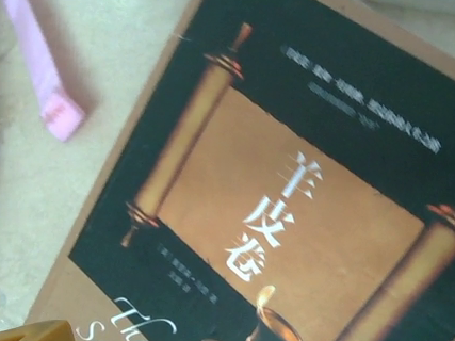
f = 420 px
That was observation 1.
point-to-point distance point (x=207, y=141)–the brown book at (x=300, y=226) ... 4.6 centimeters
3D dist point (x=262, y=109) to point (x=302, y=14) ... 3.3 centimeters
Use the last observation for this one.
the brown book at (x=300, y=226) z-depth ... 13.7 centimeters
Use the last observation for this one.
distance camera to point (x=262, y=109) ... 14.4 centimeters
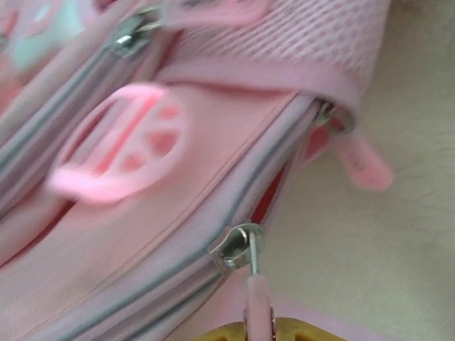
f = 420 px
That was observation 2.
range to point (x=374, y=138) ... 21.5 centimeters
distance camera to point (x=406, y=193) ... 20.4 centimeters
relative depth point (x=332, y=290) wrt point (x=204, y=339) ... 14.2 centimeters
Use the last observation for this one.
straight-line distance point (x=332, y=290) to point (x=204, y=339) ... 15.9 centimeters
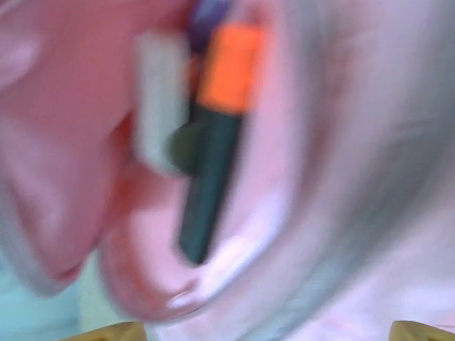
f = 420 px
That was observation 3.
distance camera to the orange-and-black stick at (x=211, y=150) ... 17.6 centimeters
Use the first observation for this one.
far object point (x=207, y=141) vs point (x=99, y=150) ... Point (x=99, y=150)
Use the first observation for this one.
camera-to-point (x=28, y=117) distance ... 21.6 centimeters
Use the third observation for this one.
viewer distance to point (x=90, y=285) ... 69.6 centimeters
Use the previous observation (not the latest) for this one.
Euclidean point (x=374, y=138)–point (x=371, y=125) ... 0.8 centimeters
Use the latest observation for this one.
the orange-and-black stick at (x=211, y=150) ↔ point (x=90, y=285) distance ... 59.7 centimeters
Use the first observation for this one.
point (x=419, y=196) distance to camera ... 11.9 centimeters
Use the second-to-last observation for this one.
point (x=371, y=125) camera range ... 21.7 centimeters
